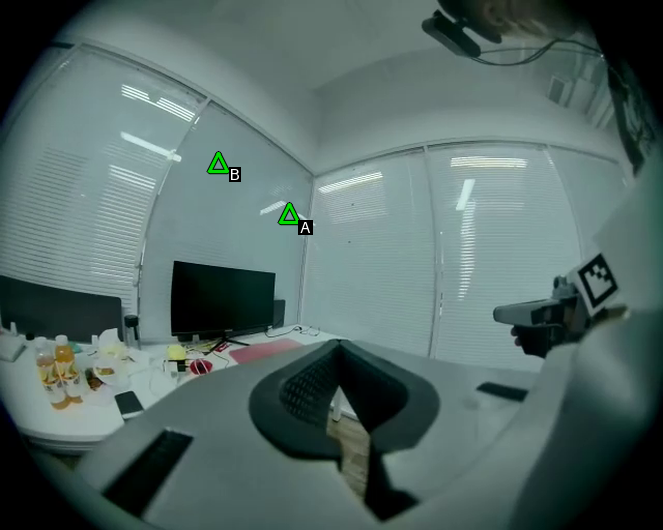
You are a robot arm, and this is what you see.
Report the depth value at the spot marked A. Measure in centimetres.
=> 139.7
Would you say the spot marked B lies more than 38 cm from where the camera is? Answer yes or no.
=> Yes.
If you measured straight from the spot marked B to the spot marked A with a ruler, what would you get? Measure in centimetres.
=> 73.2
